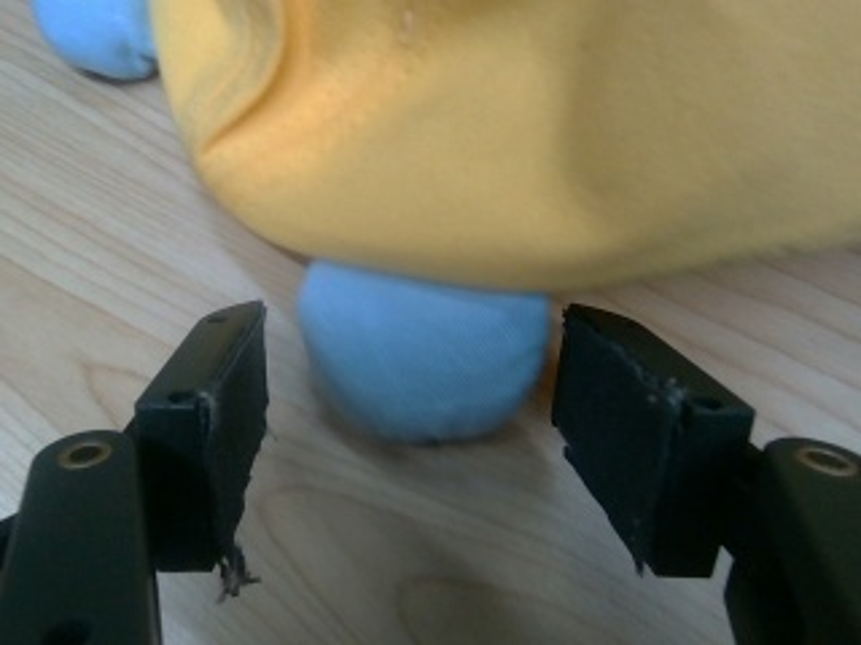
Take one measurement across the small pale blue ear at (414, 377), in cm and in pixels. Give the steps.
Physical span ≈ 2.9 cm
Edges: (405, 439), (428, 282)
Apparent span = √((428 − 405)² + (439 − 282)²) = 159 px
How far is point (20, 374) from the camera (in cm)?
12.2
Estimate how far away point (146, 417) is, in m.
0.07
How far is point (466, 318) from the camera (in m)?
0.10
